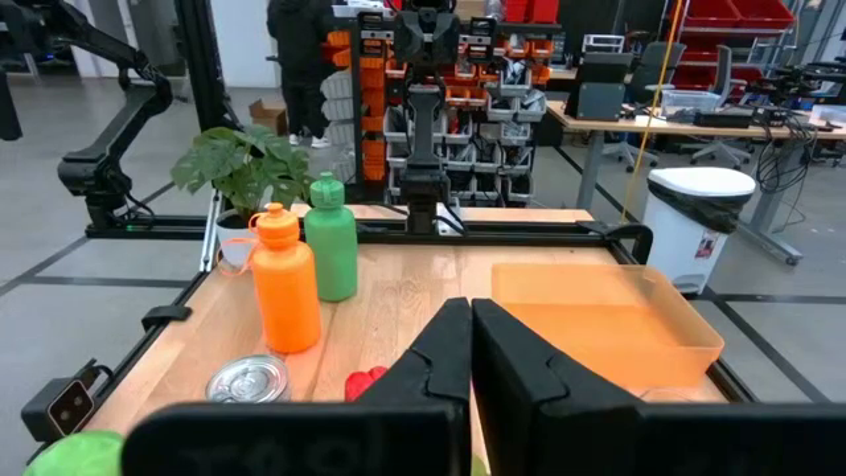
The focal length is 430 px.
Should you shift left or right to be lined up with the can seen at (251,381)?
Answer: left
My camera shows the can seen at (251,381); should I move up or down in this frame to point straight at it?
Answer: down
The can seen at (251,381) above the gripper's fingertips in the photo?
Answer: no
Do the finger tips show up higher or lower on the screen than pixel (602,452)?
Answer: higher
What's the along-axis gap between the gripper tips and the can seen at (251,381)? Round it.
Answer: 0.28 m
